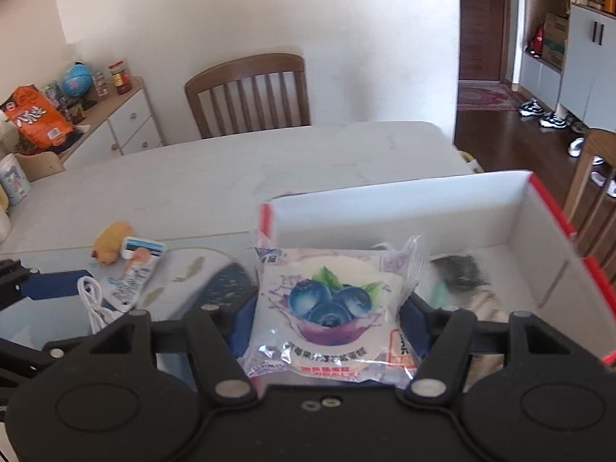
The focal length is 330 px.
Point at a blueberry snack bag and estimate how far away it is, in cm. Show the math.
Position in the image: (328, 308)
Edge pixels: (257, 302), (398, 311)
Size in the image = sqrt((398 - 257)^2 + (311 - 302)^2) = 141 px
Physical size: about 5.2 cm
Distance from the camera = focal length * physical size / size in the image = 330 * 5.2 / 141 = 12.2 cm
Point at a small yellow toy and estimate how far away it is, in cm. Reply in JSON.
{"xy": [108, 246], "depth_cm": 40.1}
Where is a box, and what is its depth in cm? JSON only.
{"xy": [556, 26], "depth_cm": 174.6}
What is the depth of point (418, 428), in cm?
4.5
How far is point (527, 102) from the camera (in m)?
2.208
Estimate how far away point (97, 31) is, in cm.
95.6
